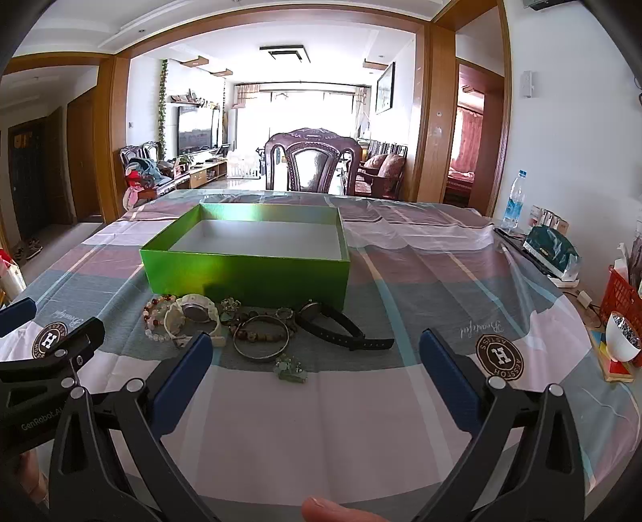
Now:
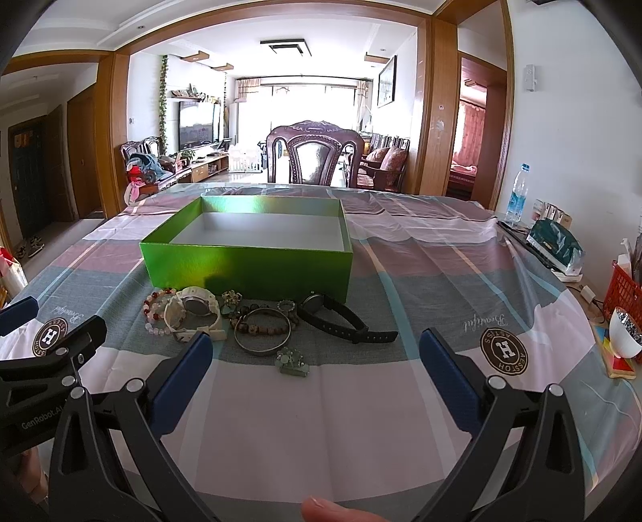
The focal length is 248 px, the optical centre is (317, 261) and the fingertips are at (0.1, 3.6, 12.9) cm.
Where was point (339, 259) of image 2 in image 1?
[336, 268]
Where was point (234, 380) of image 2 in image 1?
[233, 386]
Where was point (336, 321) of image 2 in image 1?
[334, 328]
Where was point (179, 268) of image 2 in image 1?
[179, 274]
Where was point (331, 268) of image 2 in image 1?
[329, 276]
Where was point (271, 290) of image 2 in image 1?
[269, 298]
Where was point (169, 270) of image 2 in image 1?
[168, 276]
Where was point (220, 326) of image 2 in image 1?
[219, 332]
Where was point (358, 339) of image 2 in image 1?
[355, 346]
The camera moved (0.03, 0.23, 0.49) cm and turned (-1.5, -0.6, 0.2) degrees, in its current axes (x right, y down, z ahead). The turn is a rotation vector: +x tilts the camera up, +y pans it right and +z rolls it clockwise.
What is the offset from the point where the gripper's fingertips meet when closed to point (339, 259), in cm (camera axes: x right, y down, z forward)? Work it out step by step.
In image 1: (336, 268)
Lens distortion: small
Without the rotation = (336, 268) rotated by (1.5, 0.6, -0.2) degrees = (339, 261)
Disparity in y = 261 - 259 = 2 px, too small to triangulate
Depth by eye ≈ 26.9 cm
Right of the camera = (x - centre x) × depth / focal length = (339 - 317) × 26.9 / 248 = 2.4 cm
Down from the camera = (y - centre y) × depth / focal length = (259 - 261) × 26.9 / 248 = -0.2 cm
From the fingertips = (right, down, depth) - fingertips = (2.4, -0.2, 26.9) - (0.1, 3.6, 12.9) = (2.3, -3.8, 14.0) cm
Between the fingers? no
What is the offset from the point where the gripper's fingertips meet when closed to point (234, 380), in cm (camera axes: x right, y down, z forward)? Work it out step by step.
In image 1: (233, 386)
Lens distortion: too large to triangulate
Depth by eye ≈ 19.9 cm
Right of the camera ≈ -7.6 cm
Down from the camera ≈ 10.9 cm
From the fingertips = (right, down, depth) - fingertips = (-7.6, 10.9, 19.9) - (0.1, 3.6, 12.9) = (-7.7, 7.3, 7.0) cm
Between the fingers? no
